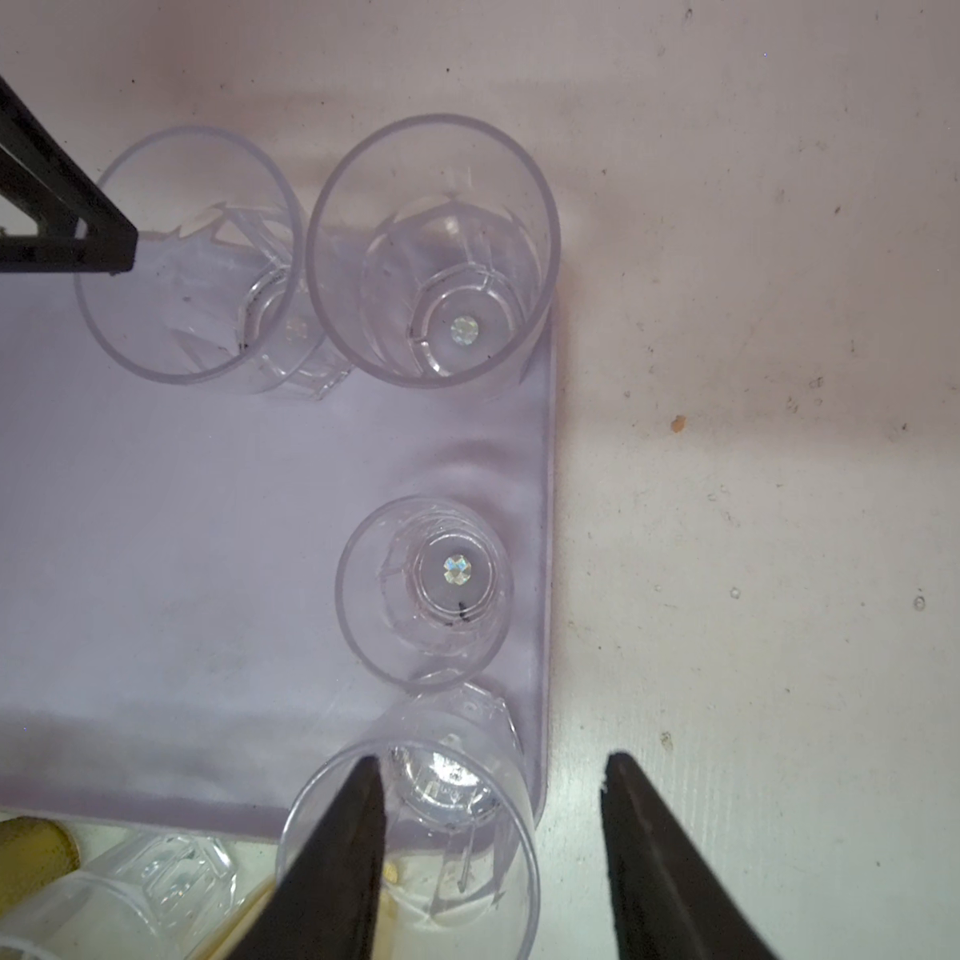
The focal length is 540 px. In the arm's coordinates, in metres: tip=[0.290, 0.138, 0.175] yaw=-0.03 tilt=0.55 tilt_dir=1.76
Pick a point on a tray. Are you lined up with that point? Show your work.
Tray: pixel (92, 654)
Spot straight below the gripper: (524, 620)
Gap right in the image ≈ -0.221 m
Gap up in the image ≈ -0.021 m
Image right, in the arm's axes = (cos(yaw), sin(yaw)) = (cos(-0.03), sin(-0.03)) = (1.000, -0.030)
Image up, in the arm's axes = (-sin(yaw), cos(yaw)) = (0.030, 1.000)
Move = gap right · image right + gap up · image up = -0.221 · (1.000, -0.030) + (-0.021) · (0.030, 1.000) = (-0.222, -0.014) m
New position = tip + move = (0.290, 0.138) + (-0.222, -0.014) = (0.068, 0.124) m
Length of the move = √((-0.222)² + (-0.014)²) = 0.222 m
Lined up (within 0.02 m)? 0.222 ≥ 0.02, so no
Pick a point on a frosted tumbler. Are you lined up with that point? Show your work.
Frosted tumbler: pixel (476, 294)
Spot straight below the gripper: (524, 620)
Gap right in the image ≈ -0.021 m
Gap up in the image ≈ 0.144 m
Image right, in the arm's axes = (cos(yaw), sin(yaw)) = (cos(-0.03), sin(-0.03)) = (1.000, -0.030)
Image up, in the arm's axes = (-sin(yaw), cos(yaw)) = (0.030, 1.000)
Move = gap right · image right + gap up · image up = -0.021 · (1.000, -0.030) + 0.144 · (0.030, 1.000) = (-0.017, 0.145) m
New position = tip + move = (0.290, 0.138) + (-0.017, 0.145) = (0.273, 0.283) m
Length of the move = √((-0.017)² + 0.145²) = 0.146 m
Lined up (within 0.02 m)? 0.146 ≥ 0.02, so no
